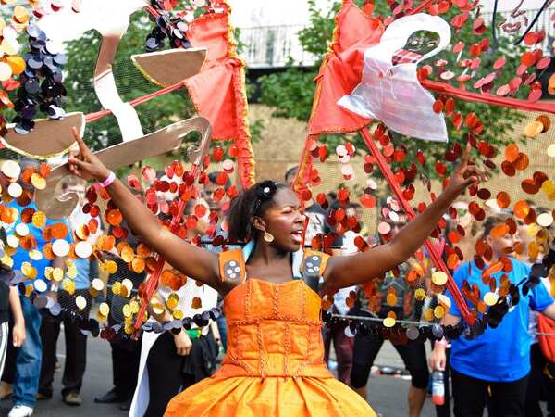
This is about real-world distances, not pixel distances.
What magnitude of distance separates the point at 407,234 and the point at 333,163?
247 cm

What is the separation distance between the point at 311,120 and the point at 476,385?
2151mm

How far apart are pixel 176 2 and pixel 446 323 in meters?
2.12

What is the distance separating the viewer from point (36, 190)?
13.7 ft

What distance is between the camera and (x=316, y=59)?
1655 centimetres

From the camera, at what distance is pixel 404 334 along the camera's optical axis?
14.9 ft

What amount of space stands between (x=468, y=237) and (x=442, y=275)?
7.07 ft

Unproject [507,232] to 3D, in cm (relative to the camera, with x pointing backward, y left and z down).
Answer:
(-431, -104, 11)

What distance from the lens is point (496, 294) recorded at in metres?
4.45

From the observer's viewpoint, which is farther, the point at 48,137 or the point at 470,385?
the point at 470,385

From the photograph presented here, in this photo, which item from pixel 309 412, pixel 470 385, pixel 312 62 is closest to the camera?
pixel 309 412

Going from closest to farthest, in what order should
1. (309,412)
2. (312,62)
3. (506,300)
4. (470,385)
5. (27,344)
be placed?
(309,412) < (506,300) < (470,385) < (27,344) < (312,62)

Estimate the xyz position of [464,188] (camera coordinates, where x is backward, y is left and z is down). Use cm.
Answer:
(-371, -73, -8)

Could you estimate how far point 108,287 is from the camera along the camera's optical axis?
15.3 ft

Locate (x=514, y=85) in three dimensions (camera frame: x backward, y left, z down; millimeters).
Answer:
(-4021, -1002, -518)

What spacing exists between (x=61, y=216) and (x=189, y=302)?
42.4 inches

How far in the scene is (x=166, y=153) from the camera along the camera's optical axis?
4761 millimetres

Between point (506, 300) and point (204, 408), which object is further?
point (506, 300)

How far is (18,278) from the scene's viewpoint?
422 centimetres

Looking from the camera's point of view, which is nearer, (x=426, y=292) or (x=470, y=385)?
(x=426, y=292)

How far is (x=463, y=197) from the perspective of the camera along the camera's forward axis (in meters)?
5.10

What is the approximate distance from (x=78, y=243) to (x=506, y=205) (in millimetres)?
1913

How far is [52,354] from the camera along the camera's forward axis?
825 centimetres
